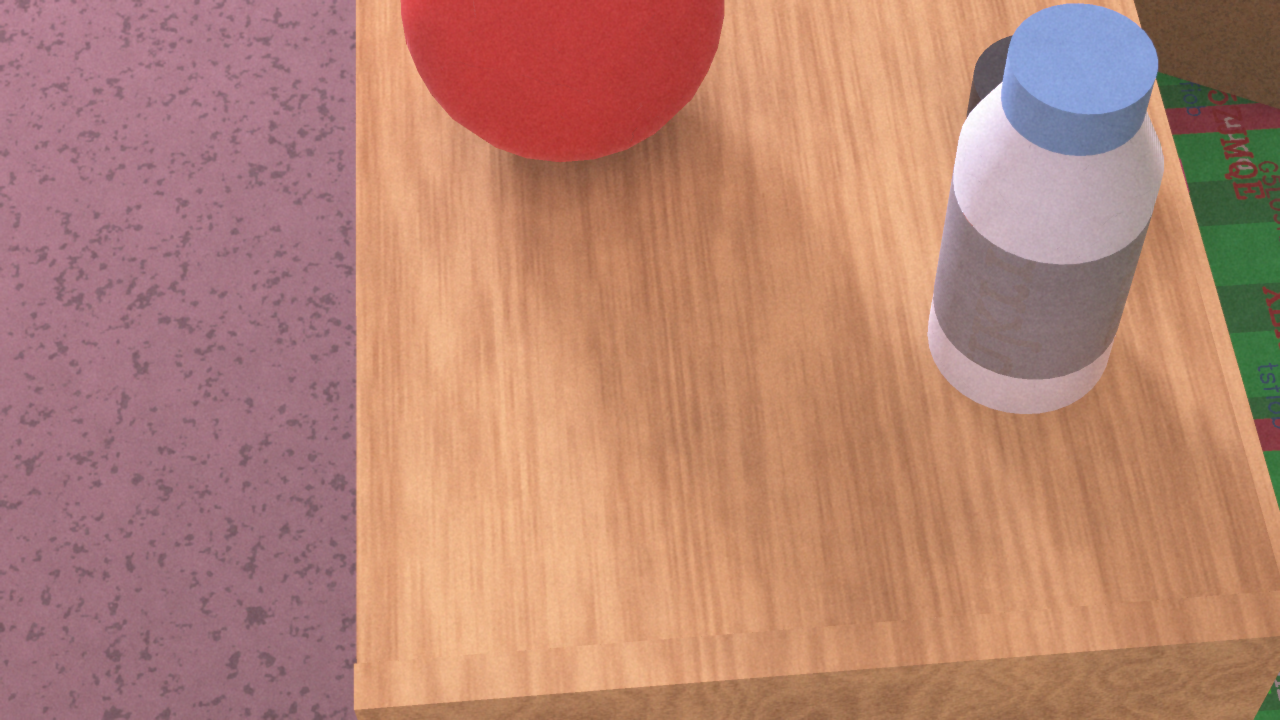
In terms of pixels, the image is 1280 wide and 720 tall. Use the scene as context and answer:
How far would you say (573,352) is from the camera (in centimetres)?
50.5

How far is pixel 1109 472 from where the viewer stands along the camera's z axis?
483 millimetres

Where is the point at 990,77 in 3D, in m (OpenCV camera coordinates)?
(0.089, -0.072, 0.529)

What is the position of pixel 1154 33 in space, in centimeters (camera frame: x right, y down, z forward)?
(22.0, -14.0, 89.0)

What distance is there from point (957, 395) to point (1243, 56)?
44.5 cm

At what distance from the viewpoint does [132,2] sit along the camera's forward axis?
188.1 centimetres

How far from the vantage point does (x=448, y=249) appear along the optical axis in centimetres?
52.3

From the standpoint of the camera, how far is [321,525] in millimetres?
1575

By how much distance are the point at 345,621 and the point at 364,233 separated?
1039 millimetres

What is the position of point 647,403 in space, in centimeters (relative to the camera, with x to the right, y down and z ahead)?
(0.2, 1.0, 49.6)

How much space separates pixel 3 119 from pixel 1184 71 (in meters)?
1.21

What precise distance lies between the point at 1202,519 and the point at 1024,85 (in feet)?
0.39

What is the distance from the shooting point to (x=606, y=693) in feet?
1.50

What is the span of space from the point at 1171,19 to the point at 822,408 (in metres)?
0.45

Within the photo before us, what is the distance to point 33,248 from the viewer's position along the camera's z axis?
1.73 meters

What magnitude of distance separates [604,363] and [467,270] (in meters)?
0.04

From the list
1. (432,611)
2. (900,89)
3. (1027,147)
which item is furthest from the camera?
(900,89)

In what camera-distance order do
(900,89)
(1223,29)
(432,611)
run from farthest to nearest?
(1223,29) > (900,89) > (432,611)

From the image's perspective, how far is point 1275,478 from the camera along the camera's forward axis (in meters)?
0.80

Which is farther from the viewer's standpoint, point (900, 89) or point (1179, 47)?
point (1179, 47)

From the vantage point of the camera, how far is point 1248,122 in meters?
0.89

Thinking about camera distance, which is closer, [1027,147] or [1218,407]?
[1027,147]
